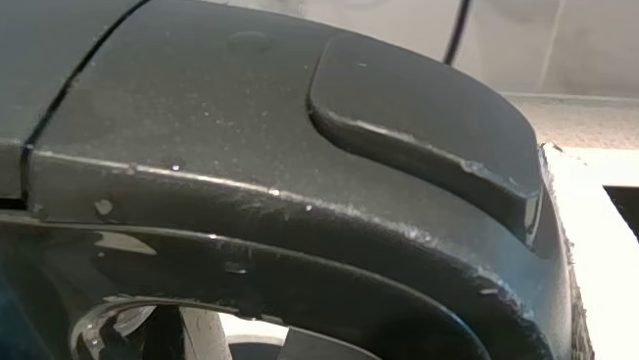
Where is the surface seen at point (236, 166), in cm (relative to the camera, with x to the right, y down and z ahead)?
(-0.8, -0.1, 6.4)

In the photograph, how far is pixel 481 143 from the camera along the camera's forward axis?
0.236 ft

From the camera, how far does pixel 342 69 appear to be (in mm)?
74

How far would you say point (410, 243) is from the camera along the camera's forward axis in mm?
63

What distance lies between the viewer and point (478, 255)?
6.6 centimetres

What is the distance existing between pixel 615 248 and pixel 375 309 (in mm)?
41

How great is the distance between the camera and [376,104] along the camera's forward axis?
0.070 metres

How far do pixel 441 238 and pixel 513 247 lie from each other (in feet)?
0.037

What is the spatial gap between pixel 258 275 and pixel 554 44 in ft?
1.637

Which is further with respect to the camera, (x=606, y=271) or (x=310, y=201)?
(x=606, y=271)

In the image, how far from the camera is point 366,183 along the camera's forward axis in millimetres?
65

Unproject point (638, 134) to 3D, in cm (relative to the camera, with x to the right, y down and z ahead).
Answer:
(28.7, -4.2, 53.5)

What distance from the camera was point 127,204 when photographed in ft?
0.213

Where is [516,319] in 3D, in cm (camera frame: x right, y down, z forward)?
(2.2, 1.5, 6.7)

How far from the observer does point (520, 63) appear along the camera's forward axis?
52.2cm

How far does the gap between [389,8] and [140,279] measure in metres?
0.457

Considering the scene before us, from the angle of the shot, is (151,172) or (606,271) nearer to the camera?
(151,172)

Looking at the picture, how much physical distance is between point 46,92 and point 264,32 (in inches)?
1.00

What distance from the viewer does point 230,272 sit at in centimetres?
6.8
